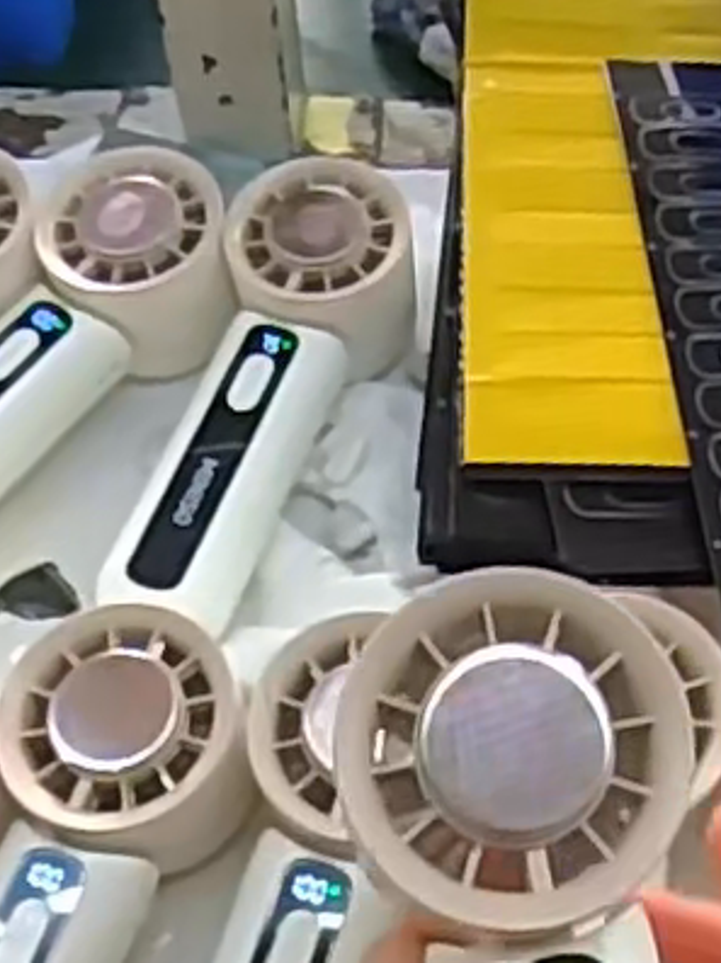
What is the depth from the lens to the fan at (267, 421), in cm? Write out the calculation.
Opposite edges: (363, 162), (197, 624)
Actual span across the view: about 14.6 cm
Span in pixels = sqrt((363 - 197)^2 + (624 - 162)^2) = 491 px
Focal length: about 1500 px
Depth = focal length * actual span / span in pixels = 1500 * 14.6 / 491 = 44.6 cm
